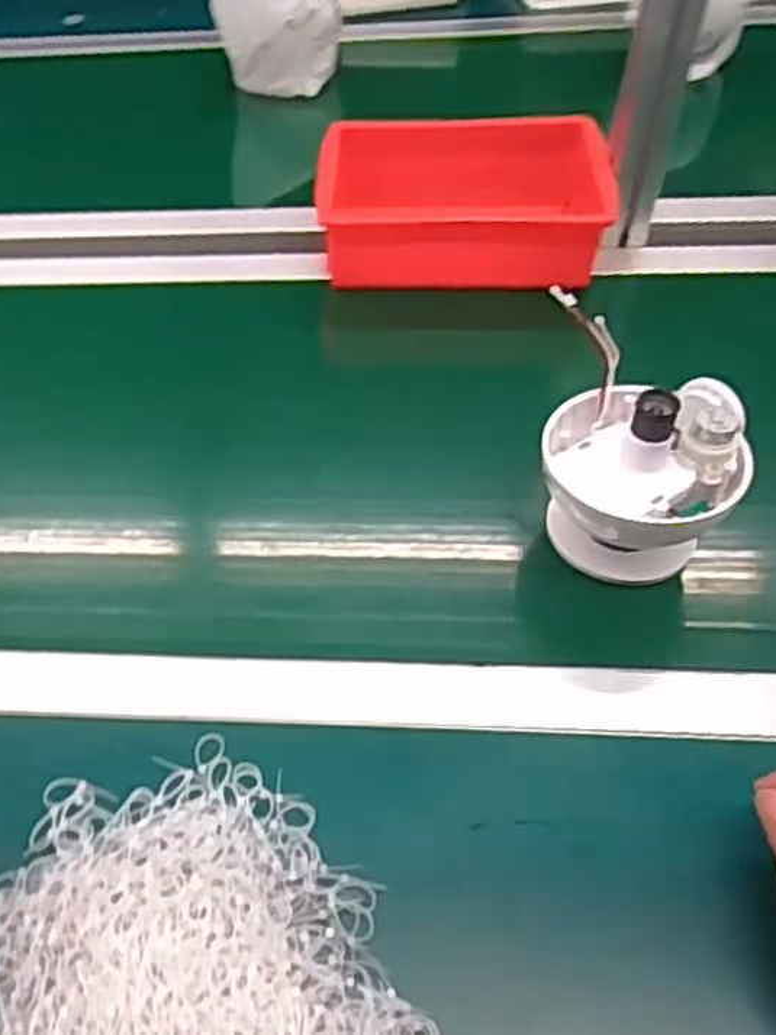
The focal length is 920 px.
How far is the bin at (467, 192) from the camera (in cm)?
81.9
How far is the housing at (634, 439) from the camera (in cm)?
58.6
